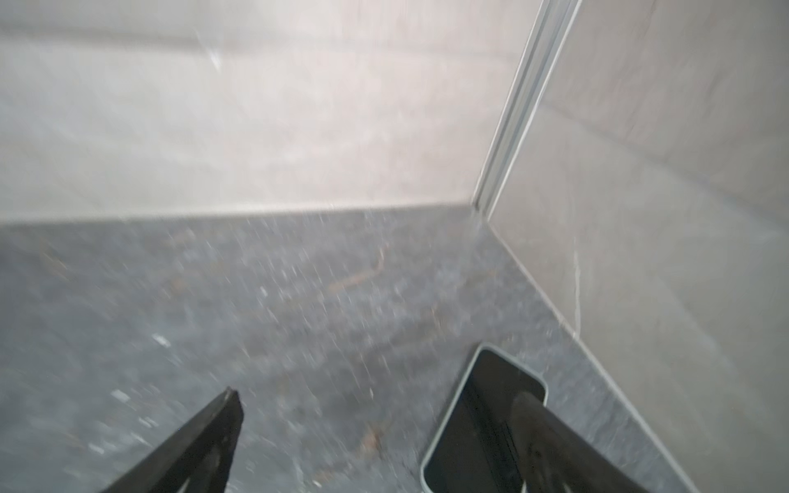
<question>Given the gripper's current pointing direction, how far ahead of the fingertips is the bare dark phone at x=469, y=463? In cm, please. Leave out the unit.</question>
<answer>6.9</answer>
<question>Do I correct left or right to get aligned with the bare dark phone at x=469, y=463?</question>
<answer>right</answer>
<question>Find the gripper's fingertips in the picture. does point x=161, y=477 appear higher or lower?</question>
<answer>lower</answer>
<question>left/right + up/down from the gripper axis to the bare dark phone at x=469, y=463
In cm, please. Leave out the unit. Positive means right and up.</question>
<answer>[8.0, -17.1]</answer>
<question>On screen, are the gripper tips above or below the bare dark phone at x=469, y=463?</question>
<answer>above</answer>
